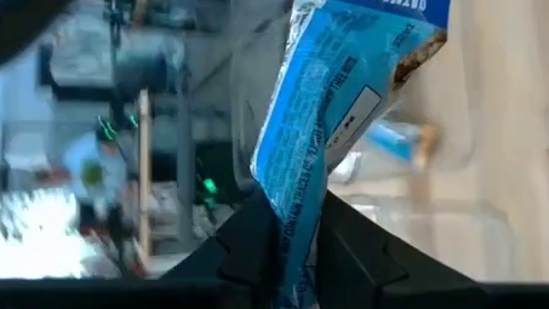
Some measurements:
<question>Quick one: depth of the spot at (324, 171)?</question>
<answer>8 cm</answer>
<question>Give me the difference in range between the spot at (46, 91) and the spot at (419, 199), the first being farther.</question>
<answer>263 cm</answer>
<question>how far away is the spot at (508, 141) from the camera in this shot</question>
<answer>27 cm</answer>
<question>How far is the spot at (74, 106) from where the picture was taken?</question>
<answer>303 cm</answer>
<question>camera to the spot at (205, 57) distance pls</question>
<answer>334 cm</answer>
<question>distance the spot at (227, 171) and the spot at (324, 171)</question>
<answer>304 cm</answer>
